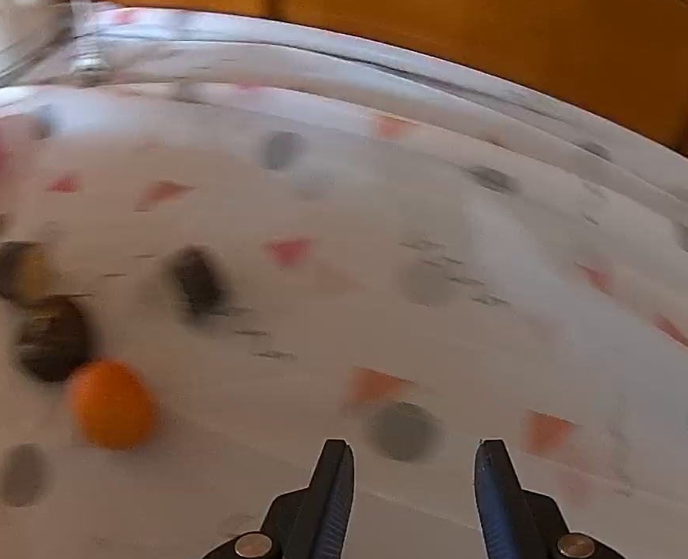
What's the camera's distance to the spot at [482, 320]? Reply in plain English. The distance between the camera and the spot at [482, 320] comes out to 0.248 m.
What's the camera depth reading for the spot at [372, 434]? Reply in plain English. Along the camera's viewing axis, the spot at [372, 434] is 0.209 m out.
From where the camera sits, does the spot at [350, 5] lie nearer than the spot at [142, 340]? No
Find the depth of the spot at [342, 513]. Reply in plain English. The spot at [342, 513] appears at a camera distance of 0.096 m.
What's the range from the camera to the spot at [133, 133]? Reply in plain English. The distance between the lens and the spot at [133, 133] is 0.337 m.
Now find how far the spot at [372, 434] is from the spot at [133, 133]. Reply in plain English. The spot at [133, 133] and the spot at [372, 434] sit about 0.284 m from each other.
Estimate depth: the spot at [640, 378]. Reply in plain English. The depth at the spot at [640, 378] is 0.209 m.
